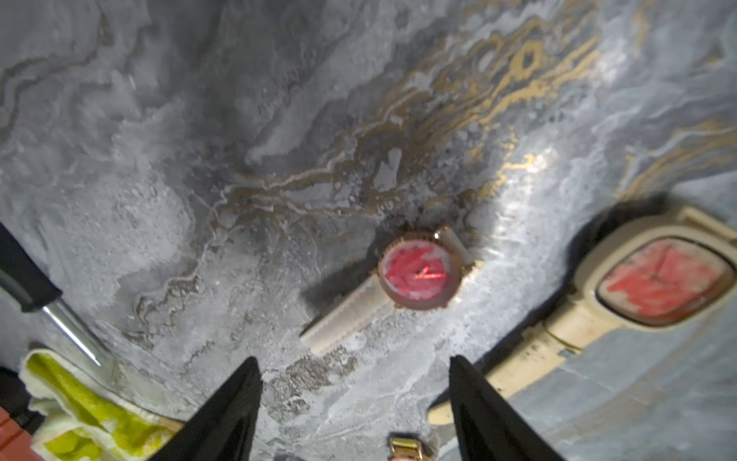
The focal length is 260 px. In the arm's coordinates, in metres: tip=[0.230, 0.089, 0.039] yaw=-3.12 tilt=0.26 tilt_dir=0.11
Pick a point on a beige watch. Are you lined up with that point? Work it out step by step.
Beige watch: pixel (656, 276)
Spot straight below the gripper: (374, 316)
Error right in the image: about 0.090 m
Error up in the image: about 0.038 m
Image right, in the arm's axes = (cos(yaw), sin(yaw)) = (cos(-3.12), sin(-3.12)) = (-1.000, -0.022)
Image up, in the arm's axes = (-sin(yaw), cos(yaw)) = (0.022, -1.000)
Move = error right * image right + error up * image up = 0.090 * (-1.000, -0.022) + 0.038 * (0.022, -1.000) = (-0.089, -0.040) m
Target = tip + move = (0.230, 0.089) + (-0.089, -0.040) = (0.141, 0.049) m
Distance to move = sqrt((-0.089)^2 + (-0.040)^2) = 0.098 m
Lined up (within 0.02 m)? 0.098 >= 0.02, so no
